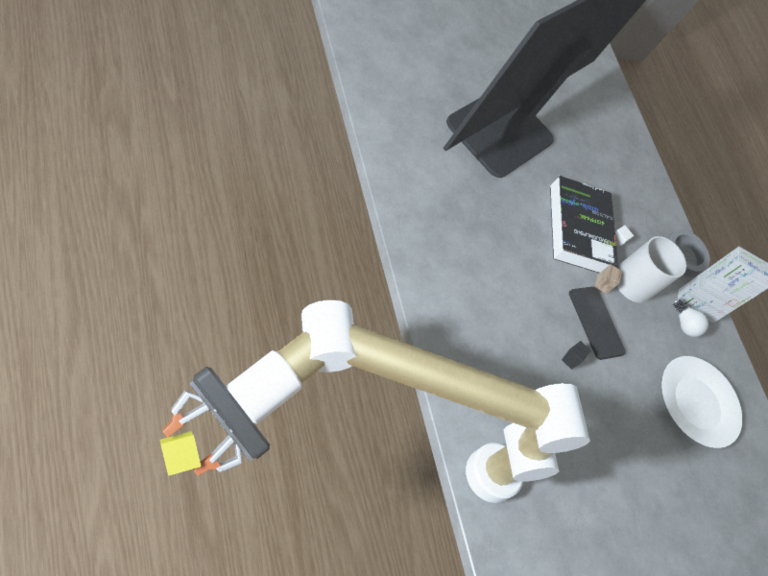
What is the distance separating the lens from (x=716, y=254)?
301.4 cm

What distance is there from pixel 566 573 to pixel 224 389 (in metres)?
0.652

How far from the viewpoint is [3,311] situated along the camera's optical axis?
76.60 inches

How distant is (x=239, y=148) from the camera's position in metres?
2.424

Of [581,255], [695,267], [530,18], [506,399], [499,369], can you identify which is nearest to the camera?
[506,399]

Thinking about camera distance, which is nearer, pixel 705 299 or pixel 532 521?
pixel 532 521

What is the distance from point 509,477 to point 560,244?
54.1 cm

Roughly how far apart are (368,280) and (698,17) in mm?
2242

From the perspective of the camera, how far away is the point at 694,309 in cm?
173.8

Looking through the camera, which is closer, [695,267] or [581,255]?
[581,255]

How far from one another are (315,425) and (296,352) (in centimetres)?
100.5

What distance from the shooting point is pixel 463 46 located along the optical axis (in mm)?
1910

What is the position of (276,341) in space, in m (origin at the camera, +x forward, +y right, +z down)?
(2.180, -0.268, 0.134)

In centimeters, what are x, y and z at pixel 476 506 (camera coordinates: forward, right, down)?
(138.0, 14.7, 34.7)

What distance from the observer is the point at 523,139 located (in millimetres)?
1826

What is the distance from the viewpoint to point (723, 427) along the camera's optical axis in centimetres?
165.8

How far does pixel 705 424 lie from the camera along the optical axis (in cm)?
165.0
